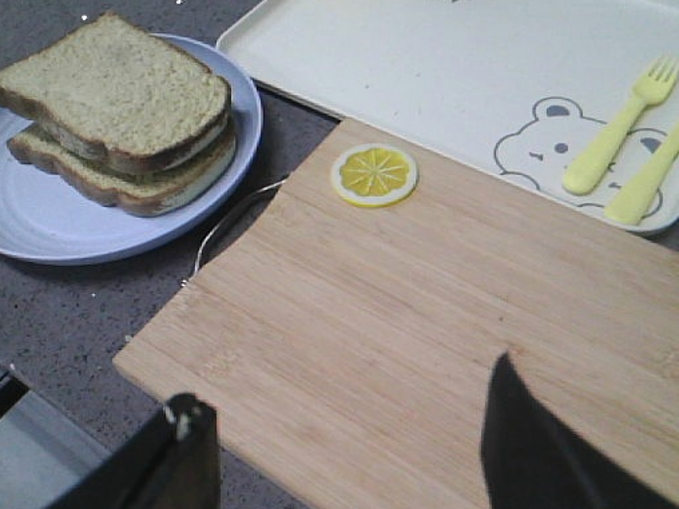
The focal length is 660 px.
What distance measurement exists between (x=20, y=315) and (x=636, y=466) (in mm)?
361

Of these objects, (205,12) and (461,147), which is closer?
(461,147)

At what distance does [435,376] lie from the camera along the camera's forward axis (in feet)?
1.168

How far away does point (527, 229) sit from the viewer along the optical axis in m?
0.413

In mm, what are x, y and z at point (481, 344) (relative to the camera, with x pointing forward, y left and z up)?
(366, -79, -50)

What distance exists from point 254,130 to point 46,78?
0.145 m

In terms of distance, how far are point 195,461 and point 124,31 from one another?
457mm

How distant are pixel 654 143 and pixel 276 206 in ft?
0.884

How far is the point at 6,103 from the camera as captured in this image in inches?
17.71

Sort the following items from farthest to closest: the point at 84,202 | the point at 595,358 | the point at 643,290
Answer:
1. the point at 84,202
2. the point at 643,290
3. the point at 595,358

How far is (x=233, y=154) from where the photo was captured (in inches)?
18.50

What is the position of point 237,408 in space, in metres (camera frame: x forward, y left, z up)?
(0.351, 0.055, -0.082)

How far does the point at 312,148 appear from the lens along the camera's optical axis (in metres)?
0.490

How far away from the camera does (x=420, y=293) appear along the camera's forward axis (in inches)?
15.29

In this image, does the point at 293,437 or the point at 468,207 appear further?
the point at 468,207

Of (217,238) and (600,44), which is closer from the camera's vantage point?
(217,238)

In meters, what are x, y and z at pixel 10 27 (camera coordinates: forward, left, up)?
(0.606, 0.302, 0.208)

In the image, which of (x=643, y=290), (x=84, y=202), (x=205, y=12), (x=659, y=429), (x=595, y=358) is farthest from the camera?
(x=205, y=12)

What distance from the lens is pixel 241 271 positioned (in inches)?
15.92

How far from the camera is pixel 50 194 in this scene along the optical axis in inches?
18.51

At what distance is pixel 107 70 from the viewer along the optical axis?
1.513ft

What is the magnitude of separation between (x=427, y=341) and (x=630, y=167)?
205 millimetres

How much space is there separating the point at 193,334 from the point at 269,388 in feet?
0.190
